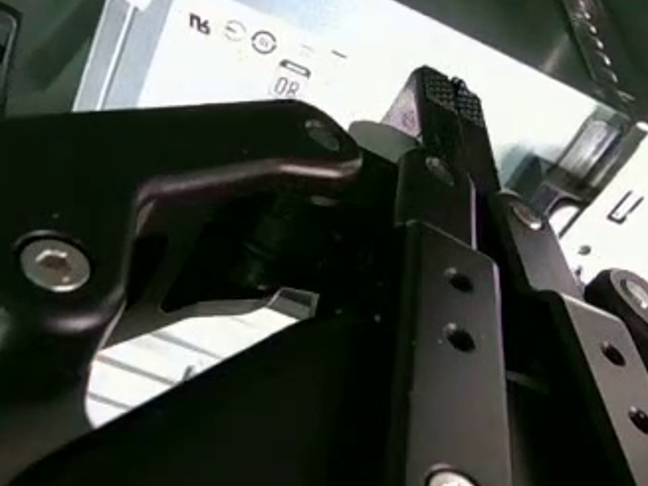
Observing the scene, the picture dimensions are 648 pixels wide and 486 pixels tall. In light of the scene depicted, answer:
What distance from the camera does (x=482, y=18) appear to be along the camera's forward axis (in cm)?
21.1

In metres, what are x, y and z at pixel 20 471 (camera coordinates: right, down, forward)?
(-0.025, 0.019, 0.069)

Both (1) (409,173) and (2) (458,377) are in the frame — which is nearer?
(2) (458,377)

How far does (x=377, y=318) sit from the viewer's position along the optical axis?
0.311 ft

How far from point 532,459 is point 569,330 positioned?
1.8 cm

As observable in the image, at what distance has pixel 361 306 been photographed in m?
0.106

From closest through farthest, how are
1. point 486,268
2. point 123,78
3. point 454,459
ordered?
point 454,459
point 486,268
point 123,78

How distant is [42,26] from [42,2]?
1.8cm

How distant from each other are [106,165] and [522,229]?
64mm

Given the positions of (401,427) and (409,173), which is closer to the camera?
(401,427)

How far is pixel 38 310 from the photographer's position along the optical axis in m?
0.070

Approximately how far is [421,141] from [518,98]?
8.2cm

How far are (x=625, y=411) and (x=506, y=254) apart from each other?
0.035m

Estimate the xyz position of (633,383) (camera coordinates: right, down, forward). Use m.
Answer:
(0.036, 0.016, 0.090)

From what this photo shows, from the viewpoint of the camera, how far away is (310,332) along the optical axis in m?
0.090

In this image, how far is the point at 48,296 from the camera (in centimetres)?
7.2

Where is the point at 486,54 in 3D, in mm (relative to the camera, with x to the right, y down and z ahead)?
(42, -49, 199)

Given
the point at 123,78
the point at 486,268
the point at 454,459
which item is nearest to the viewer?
the point at 454,459

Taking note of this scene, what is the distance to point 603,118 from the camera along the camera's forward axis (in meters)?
0.206

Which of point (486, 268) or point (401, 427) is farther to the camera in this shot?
point (486, 268)

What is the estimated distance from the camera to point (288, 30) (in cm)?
20.0

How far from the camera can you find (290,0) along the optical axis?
0.641ft

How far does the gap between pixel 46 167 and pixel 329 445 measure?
0.041 m
